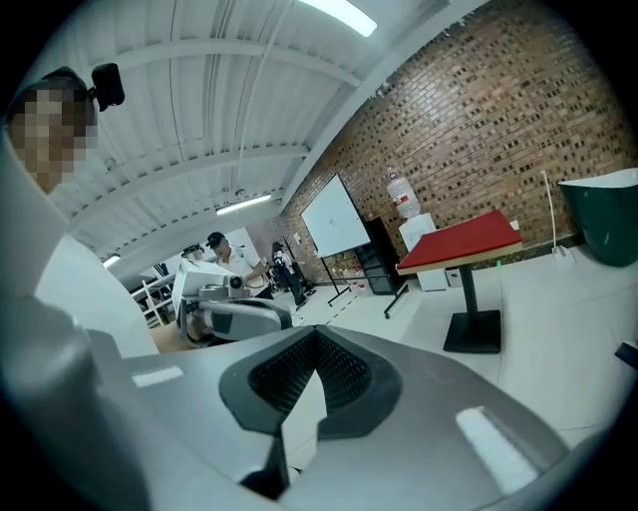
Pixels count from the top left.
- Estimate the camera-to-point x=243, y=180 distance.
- 2.7 m
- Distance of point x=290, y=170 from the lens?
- 3.1 m
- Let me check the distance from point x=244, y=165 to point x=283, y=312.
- 3.0 m
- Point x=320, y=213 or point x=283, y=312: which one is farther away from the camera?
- Point x=320, y=213
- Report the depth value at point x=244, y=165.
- 2.3 m
